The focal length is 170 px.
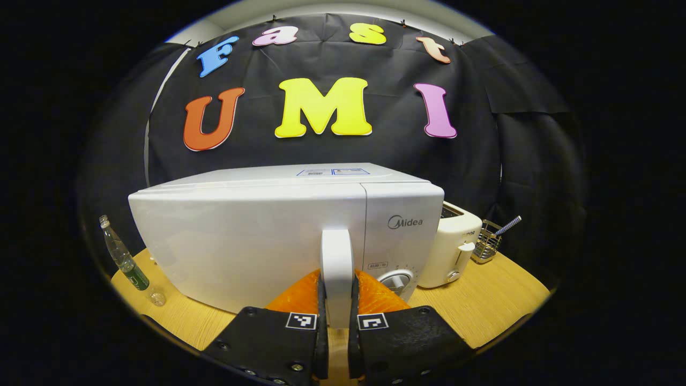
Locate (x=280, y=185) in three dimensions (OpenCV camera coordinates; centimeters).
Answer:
(-4.3, -0.9, 11.6)

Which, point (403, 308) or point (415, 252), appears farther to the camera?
point (415, 252)

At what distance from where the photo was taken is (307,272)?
124 mm

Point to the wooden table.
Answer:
(498, 289)

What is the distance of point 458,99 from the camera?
1.601 ft

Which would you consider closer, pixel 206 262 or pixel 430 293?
pixel 206 262

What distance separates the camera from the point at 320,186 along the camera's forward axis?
11.6 cm

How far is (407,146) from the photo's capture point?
22.23 inches

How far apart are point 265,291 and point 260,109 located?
24.11 inches

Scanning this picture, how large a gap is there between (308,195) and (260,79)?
2.218 ft

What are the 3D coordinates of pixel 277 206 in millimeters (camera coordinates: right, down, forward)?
(-42, 8, 108)

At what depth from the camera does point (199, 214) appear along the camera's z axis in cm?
10.3

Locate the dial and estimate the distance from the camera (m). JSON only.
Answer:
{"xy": [395, 280], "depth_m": 0.129}

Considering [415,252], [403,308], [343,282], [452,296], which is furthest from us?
[452,296]

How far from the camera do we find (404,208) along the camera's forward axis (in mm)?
116

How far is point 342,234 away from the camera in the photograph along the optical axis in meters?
0.112

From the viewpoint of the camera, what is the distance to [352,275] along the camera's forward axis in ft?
0.325

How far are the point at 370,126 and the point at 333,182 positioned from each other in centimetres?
51.3

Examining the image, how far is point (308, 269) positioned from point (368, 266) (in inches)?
1.91
